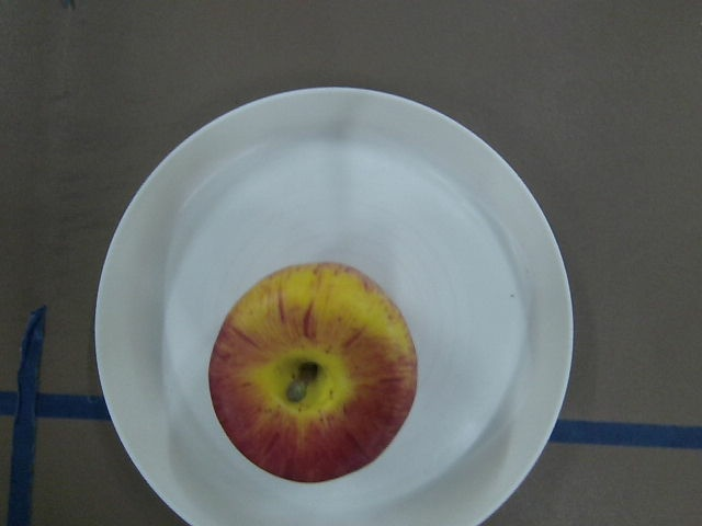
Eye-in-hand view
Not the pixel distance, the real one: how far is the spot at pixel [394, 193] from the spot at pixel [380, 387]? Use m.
about 0.087 m

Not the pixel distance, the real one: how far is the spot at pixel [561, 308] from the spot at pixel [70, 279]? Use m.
about 0.202 m

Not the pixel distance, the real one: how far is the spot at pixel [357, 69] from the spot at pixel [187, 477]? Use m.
about 0.183 m

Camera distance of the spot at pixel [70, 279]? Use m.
about 0.214 m

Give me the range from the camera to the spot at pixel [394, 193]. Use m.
about 0.213 m

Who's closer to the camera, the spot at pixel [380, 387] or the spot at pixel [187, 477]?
the spot at pixel [380, 387]

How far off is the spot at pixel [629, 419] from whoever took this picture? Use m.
about 0.217 m

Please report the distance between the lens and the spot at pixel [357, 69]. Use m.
about 0.221 m

